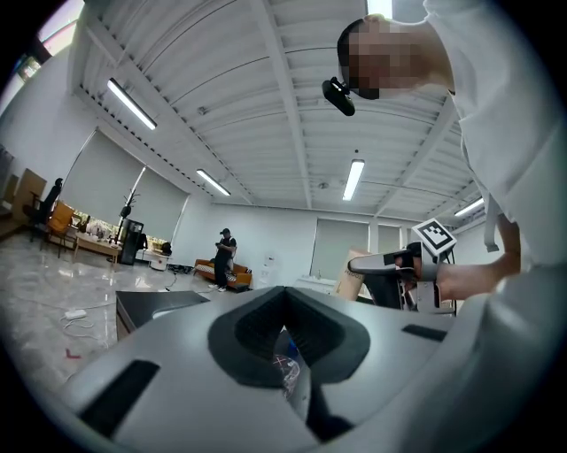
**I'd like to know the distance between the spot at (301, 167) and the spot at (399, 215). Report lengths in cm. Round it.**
Looks like 228 cm.

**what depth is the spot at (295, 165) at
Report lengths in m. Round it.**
About 1.73 m from the camera.

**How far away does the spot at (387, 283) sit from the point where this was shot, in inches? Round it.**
I'd estimate 5 in.

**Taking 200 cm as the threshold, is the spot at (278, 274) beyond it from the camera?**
yes

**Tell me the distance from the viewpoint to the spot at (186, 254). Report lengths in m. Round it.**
Estimated at 2.81 m.

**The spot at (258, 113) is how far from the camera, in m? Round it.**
Maybe 1.07 m.

